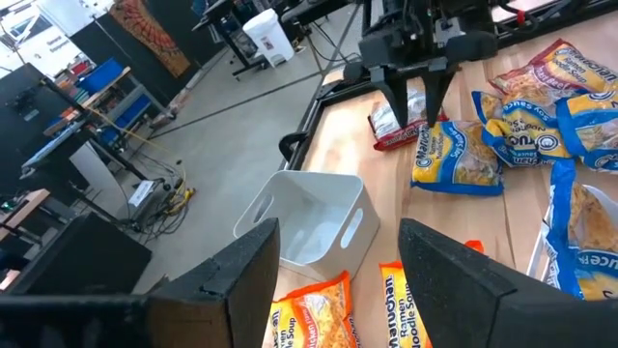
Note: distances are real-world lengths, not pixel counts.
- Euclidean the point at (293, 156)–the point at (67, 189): 3.19m
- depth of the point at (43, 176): 2.77m
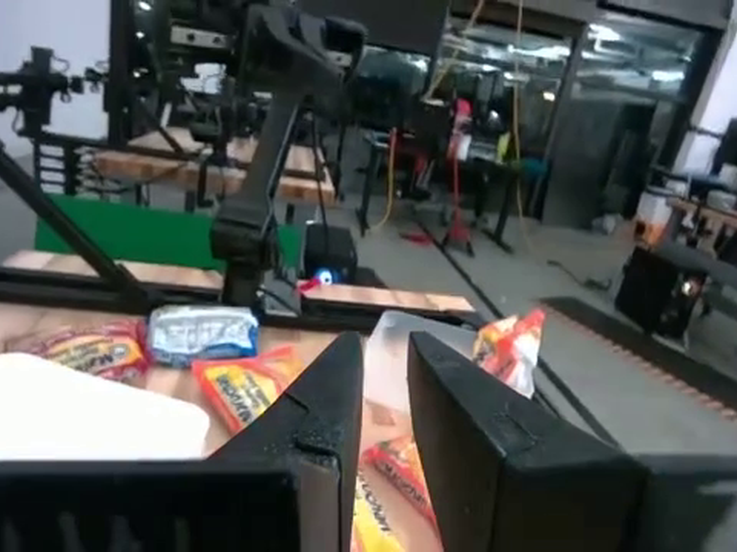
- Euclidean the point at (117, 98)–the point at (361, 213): 2.87m
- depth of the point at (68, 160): 1.74m
